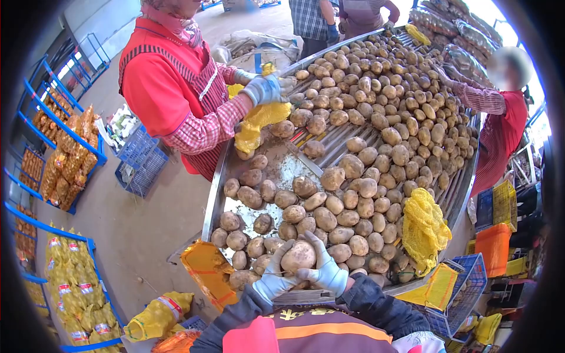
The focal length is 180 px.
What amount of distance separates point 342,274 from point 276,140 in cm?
49.6

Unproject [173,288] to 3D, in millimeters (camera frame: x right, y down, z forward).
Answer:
(-945, 953, 1184)

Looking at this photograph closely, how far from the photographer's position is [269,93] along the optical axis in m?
0.465

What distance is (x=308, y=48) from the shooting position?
4.401ft

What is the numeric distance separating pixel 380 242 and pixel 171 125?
0.606m

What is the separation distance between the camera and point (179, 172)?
1492 millimetres

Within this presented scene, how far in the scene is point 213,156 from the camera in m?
0.587

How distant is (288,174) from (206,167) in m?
0.300

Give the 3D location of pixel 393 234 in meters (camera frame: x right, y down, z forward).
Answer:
(0.357, 0.169, 0.470)

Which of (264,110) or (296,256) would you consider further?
(264,110)

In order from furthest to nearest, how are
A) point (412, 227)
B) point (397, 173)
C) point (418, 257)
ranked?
point (397, 173), point (412, 227), point (418, 257)

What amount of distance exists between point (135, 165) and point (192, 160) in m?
1.126

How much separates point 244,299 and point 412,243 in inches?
18.97

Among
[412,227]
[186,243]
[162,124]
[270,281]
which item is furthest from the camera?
[186,243]

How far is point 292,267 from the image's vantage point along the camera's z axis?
0.334 m

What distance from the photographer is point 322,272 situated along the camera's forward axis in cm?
32.2

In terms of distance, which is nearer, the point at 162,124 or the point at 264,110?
the point at 162,124

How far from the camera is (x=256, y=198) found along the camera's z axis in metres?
0.559

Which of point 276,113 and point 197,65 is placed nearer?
point 197,65

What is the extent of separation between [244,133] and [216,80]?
183mm

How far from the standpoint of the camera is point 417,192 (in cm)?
43.4

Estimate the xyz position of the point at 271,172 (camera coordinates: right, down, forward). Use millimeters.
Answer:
(-29, -30, 631)

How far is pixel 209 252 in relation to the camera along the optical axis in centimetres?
83.4
